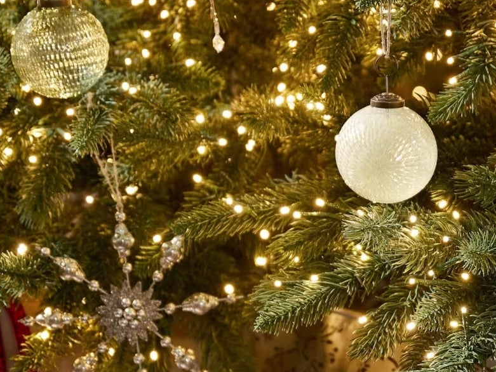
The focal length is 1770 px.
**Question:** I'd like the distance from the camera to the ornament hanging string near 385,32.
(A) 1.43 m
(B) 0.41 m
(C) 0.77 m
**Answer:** (A)

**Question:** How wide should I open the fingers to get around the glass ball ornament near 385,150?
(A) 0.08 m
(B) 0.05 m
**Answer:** (A)

